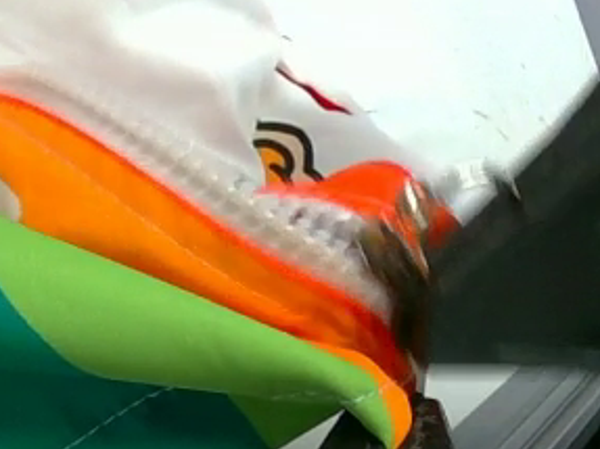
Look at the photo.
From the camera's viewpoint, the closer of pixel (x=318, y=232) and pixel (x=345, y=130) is pixel (x=318, y=232).
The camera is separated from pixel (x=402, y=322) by 12.9 centimetres.
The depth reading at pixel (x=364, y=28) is 42.4 centimetres.
